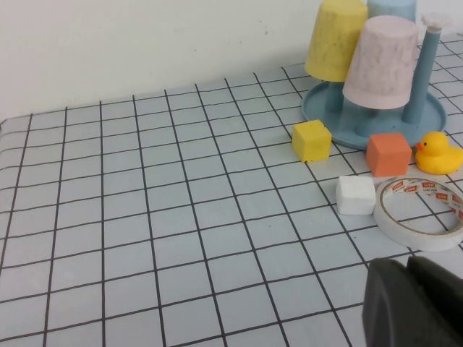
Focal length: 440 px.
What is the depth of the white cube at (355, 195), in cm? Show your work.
Physical size ≈ 4.0 cm
Edge pixels: (355, 176), (355, 215)
Apparent size = 215 − 176 = 39 px
Distance = focal length × physical size / apparent size = 440 × 4.0 / 39 = 45.1 cm
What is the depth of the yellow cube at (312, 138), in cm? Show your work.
Physical size ≈ 4.8 cm
Edge pixels: (312, 121), (312, 161)
Apparent size = 161 − 121 = 40 px
Distance = focal length × physical size / apparent size = 440 × 4.8 / 40 = 52.8 cm
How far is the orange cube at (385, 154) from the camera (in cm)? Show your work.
Physical size ≈ 4.9 cm
Edge pixels: (366, 156), (410, 153)
Apparent size = √((410 − 366)² + (156 − 153)²) = 44 px
Distance = focal length × physical size / apparent size = 440 × 4.9 / 44 = 49.0 cm
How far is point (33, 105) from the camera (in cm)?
61.8
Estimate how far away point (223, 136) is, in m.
0.572
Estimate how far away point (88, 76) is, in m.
0.621
